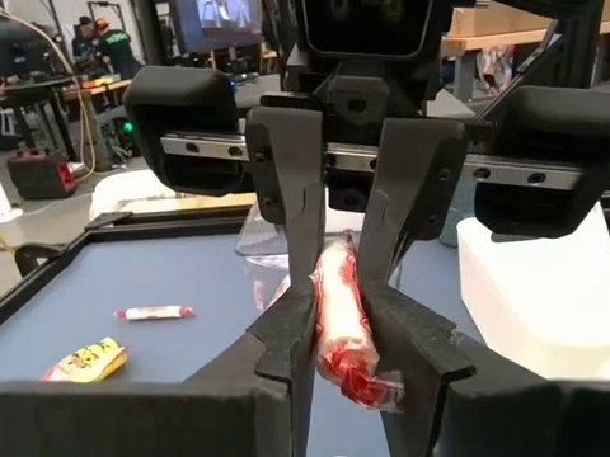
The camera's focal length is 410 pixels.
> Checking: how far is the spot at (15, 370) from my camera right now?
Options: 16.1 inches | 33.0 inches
16.1 inches
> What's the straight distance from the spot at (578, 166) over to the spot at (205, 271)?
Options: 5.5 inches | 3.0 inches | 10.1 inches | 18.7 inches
18.7 inches
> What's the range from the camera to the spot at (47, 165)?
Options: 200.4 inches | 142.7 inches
142.7 inches
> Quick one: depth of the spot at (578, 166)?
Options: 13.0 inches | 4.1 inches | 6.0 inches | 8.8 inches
6.0 inches
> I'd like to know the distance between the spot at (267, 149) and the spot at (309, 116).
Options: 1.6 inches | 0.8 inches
0.8 inches
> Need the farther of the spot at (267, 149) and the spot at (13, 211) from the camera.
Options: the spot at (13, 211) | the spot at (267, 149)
the spot at (13, 211)
